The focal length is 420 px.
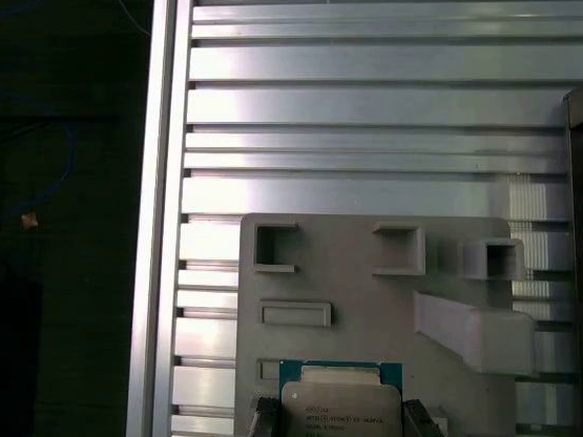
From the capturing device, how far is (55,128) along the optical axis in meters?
1.21

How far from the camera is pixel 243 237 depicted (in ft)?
1.12

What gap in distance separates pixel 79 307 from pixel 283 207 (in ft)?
3.41

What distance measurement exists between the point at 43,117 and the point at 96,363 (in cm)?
72.0

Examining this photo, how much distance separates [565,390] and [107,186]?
116.2 centimetres

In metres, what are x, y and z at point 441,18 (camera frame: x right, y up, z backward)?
(0.128, 0.171, -0.356)

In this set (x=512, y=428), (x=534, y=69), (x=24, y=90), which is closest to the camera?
(x=512, y=428)

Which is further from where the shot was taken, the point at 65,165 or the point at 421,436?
the point at 65,165

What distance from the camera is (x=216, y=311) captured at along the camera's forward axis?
344 millimetres

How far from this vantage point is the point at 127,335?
1147 mm

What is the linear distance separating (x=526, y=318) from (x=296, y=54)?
0.27 meters

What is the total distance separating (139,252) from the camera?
1.144 feet

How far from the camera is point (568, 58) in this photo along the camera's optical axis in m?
0.35

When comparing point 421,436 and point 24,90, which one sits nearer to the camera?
point 421,436

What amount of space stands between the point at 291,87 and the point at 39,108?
3.817ft

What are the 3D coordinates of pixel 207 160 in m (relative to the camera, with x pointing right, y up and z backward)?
(-0.072, 0.050, -0.356)

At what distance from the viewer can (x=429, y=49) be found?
0.35 metres

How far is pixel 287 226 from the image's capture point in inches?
12.31

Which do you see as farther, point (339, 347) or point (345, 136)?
point (345, 136)

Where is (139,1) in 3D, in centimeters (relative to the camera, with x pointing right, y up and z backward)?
(-46.4, 66.1, -124.2)

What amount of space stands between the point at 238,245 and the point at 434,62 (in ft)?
0.74

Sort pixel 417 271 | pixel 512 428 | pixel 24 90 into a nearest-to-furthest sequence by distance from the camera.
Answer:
pixel 417 271, pixel 512 428, pixel 24 90

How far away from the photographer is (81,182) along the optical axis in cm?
118.9
